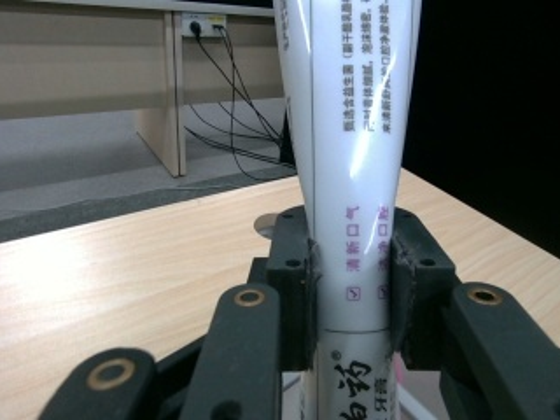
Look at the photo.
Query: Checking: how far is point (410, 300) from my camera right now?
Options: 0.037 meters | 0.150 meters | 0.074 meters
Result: 0.074 meters
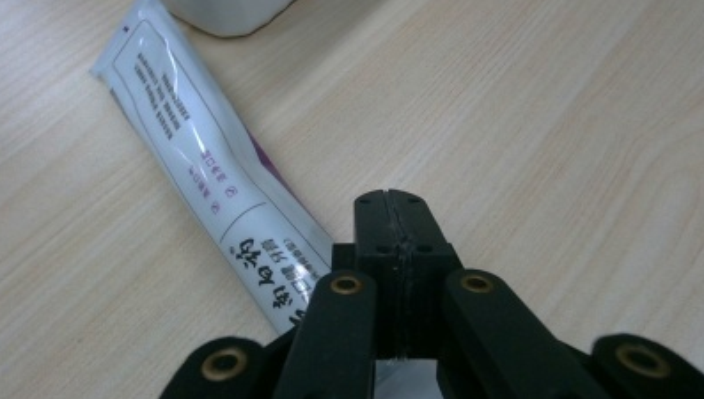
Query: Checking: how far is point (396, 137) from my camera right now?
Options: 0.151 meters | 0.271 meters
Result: 0.151 meters
